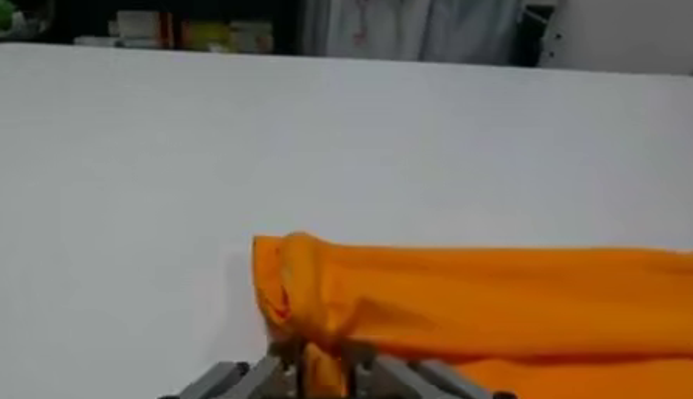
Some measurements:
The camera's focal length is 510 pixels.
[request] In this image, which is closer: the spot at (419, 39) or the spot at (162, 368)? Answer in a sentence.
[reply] Weighing the spot at (419, 39) against the spot at (162, 368) for camera distance, the nearer is the spot at (162, 368).
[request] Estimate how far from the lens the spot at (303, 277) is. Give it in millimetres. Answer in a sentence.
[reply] In this image, the depth of the spot at (303, 277) is roughly 262 mm.
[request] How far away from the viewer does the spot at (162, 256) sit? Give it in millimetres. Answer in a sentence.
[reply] Looking through the camera, the spot at (162, 256) is about 269 mm away.
